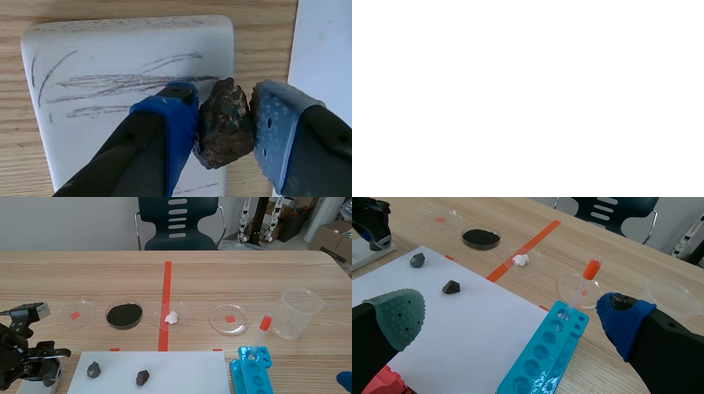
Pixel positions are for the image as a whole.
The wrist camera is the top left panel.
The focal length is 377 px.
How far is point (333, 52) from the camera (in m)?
0.137
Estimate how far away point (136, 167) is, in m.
0.092
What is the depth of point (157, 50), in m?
0.112
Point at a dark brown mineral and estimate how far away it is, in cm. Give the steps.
Position in the image: (223, 123)
Opposite edges: (197, 123), (252, 123)
Apparent span = 252 - 197 = 55 px
Real span ~ 1.9 cm
Distance from the camera = focal length * real span / apparent span = 377 * 1.9 / 55 = 13.0 cm
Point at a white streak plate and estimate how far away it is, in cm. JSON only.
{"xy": [88, 100], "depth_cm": 11.5}
